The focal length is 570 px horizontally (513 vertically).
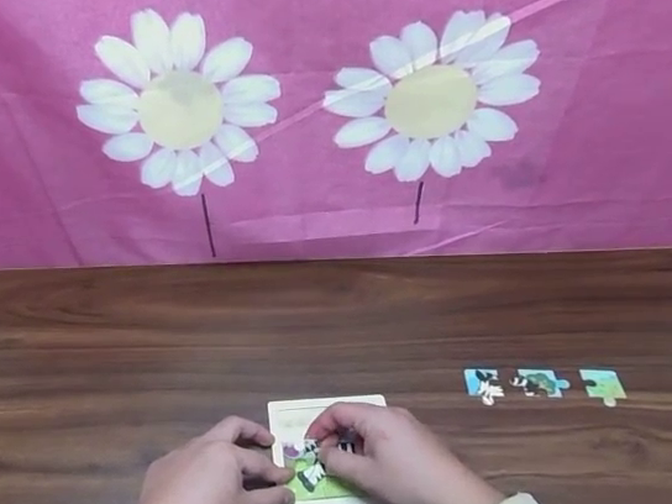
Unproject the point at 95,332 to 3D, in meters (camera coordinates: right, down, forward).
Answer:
(-0.262, 0.098, 0.585)

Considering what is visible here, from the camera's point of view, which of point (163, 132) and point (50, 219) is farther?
point (50, 219)

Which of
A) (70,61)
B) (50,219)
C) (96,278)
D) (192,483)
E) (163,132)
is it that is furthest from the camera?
(96,278)

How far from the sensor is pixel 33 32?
0.416 meters

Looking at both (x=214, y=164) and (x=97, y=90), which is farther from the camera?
(x=214, y=164)

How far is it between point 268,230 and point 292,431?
0.233 m

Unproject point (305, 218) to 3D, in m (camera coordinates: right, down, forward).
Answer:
(-0.035, -0.039, 0.623)

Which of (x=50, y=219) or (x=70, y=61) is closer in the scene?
(x=70, y=61)

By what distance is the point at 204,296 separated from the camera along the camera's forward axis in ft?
2.096

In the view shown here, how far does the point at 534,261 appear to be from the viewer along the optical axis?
0.706m

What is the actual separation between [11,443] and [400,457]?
349mm

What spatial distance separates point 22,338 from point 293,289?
310 mm

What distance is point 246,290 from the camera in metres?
0.652

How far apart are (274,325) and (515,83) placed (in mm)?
341

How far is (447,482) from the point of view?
1.406 feet

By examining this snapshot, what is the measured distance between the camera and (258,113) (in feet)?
1.767

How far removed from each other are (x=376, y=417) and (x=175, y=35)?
1.245 ft

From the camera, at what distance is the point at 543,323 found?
2.082 ft

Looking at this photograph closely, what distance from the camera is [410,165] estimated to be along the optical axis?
609 millimetres

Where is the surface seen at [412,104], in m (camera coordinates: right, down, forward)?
(0.067, -0.150, 0.555)

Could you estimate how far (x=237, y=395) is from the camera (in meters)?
0.545

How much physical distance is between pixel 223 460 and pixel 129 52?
0.371 m

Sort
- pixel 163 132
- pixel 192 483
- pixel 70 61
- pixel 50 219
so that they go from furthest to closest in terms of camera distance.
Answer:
pixel 50 219 > pixel 163 132 > pixel 70 61 > pixel 192 483
